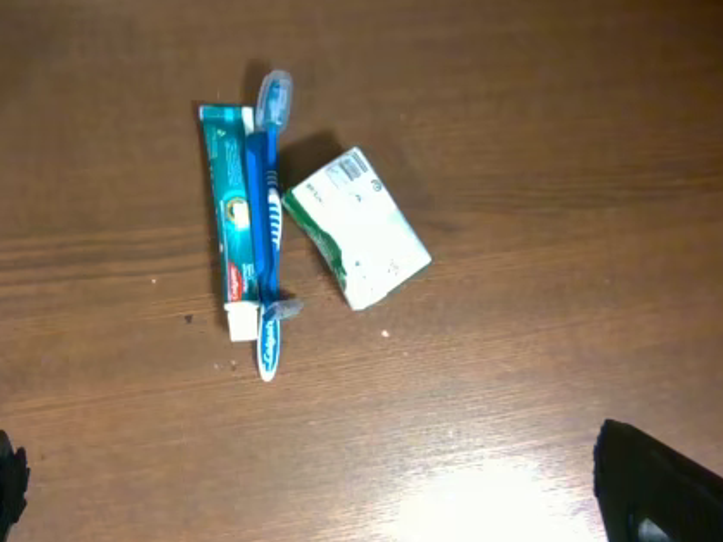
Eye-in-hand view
What's the green-and-white packet's width?
5.2 centimetres
Using depth, how far is the green-and-white packet at pixel (342, 206) from the toothpaste tube at pixel (226, 119)?
9.2 centimetres
how far away is the toothpaste tube at pixel (226, 119) from the camera in this shot
35.3 centimetres
